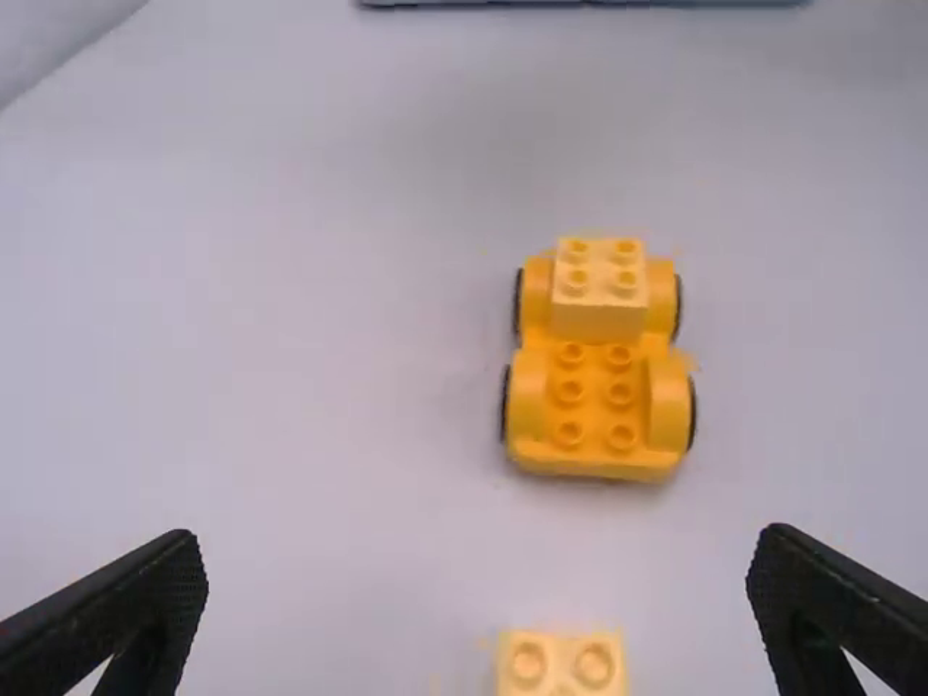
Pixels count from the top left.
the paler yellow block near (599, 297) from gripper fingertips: 115 millimetres
